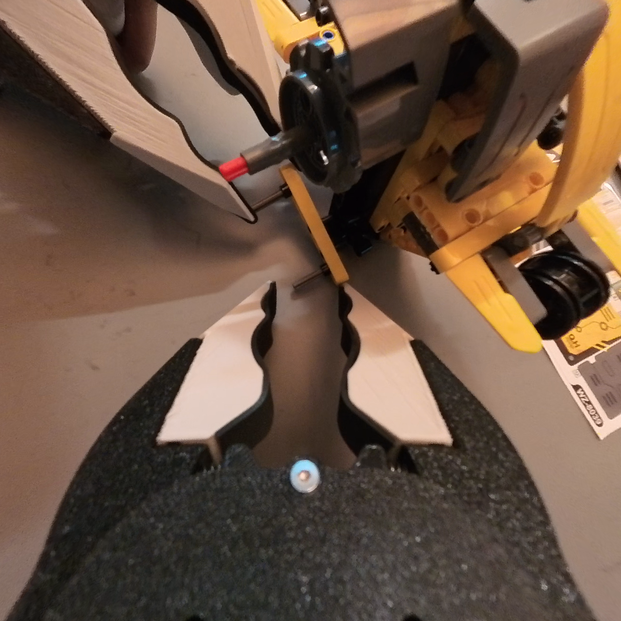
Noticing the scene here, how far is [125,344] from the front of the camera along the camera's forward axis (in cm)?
14.0

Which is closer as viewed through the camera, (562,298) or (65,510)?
(65,510)

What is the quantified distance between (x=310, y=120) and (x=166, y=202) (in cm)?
12.3

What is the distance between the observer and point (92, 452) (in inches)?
2.37

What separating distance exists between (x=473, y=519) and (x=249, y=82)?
0.511 ft

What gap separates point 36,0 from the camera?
82 mm

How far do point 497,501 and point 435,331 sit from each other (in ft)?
0.387

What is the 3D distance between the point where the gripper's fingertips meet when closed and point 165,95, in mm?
169

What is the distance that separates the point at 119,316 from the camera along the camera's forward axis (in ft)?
0.469

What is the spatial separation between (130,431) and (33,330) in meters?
0.126

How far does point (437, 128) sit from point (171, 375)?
0.116m

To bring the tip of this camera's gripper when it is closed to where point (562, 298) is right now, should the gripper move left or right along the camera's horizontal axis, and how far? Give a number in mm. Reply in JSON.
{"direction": "right", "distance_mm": 87}

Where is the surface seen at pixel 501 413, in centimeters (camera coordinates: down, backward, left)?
(6.0, -15.2, -11.2)

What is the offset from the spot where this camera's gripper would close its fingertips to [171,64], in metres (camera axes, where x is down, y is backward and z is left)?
(-0.160, -0.033, 0.099)

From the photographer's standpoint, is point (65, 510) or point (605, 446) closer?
point (65, 510)

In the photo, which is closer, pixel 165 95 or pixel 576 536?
pixel 576 536

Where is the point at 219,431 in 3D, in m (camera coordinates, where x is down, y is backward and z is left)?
(0.030, -0.064, 0.022)

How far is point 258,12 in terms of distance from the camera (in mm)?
103

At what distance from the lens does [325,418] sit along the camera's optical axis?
14.2 cm

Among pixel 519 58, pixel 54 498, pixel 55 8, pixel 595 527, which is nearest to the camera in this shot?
pixel 519 58

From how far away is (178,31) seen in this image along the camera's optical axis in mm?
193

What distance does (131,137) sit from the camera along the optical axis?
103 mm

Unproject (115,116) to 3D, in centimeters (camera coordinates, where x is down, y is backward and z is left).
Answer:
(-7.3, -9.9, 7.4)

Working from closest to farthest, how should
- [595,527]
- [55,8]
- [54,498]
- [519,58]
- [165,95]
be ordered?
[519,58]
[55,8]
[54,498]
[595,527]
[165,95]

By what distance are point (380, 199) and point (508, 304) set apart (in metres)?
0.075

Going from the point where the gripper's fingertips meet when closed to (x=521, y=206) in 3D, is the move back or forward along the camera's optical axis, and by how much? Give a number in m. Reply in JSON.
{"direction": "back", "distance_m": 0.056}

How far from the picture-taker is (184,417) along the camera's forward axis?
0.067 m
